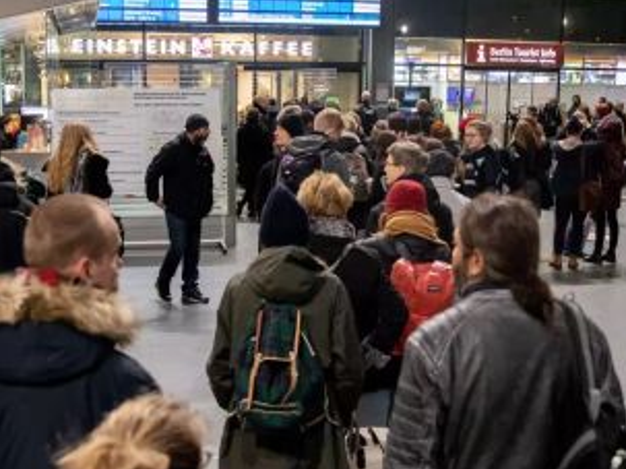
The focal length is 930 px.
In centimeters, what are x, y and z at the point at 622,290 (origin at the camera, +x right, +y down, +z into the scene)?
(303, 55, 913)

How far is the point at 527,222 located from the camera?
7.34ft

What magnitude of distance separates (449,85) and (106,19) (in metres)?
11.0

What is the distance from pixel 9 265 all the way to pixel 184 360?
7.82 feet

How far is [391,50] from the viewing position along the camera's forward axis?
17709 mm

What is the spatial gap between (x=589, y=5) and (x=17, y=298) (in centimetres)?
2341

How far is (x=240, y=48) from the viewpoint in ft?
53.8

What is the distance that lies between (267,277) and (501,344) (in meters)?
1.14

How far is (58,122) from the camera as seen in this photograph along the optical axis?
31.3ft

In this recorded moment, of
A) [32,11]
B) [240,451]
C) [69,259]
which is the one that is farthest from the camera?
[32,11]

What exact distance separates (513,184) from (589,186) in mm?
773

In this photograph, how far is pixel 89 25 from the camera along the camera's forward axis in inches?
474

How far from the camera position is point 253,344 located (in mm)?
3144

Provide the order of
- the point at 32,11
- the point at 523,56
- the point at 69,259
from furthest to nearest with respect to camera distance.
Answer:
1. the point at 523,56
2. the point at 32,11
3. the point at 69,259

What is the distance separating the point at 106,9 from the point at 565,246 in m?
7.36

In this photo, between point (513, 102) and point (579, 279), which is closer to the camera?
point (579, 279)

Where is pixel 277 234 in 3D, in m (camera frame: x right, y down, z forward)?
(-0.15, 0.00, 3.99)

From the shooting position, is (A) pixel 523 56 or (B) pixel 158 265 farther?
(A) pixel 523 56

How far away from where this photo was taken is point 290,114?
8.79 m

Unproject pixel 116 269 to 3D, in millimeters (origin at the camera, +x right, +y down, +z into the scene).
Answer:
(-461, 83, 2168)

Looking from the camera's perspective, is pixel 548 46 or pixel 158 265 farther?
pixel 548 46

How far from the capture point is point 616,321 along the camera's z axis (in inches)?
314

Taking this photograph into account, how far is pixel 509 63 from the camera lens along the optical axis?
20.3m
